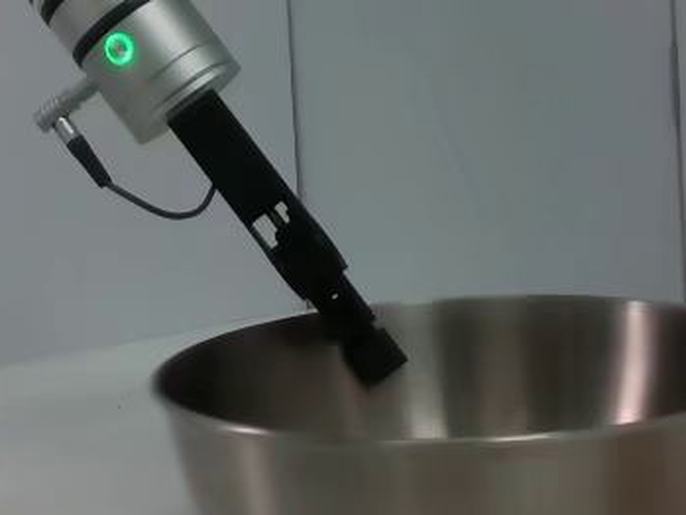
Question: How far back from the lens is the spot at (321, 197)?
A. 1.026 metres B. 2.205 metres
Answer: A. 1.026 metres

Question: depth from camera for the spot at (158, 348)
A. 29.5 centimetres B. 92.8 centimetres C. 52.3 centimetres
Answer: B. 92.8 centimetres

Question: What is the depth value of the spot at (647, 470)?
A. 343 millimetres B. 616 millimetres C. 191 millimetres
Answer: A. 343 millimetres

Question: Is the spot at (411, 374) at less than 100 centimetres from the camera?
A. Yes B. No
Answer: A. Yes

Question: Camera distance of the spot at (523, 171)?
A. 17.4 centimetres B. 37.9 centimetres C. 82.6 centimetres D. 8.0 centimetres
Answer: C. 82.6 centimetres

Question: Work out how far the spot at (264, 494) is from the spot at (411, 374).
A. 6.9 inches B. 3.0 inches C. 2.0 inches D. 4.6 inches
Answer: A. 6.9 inches

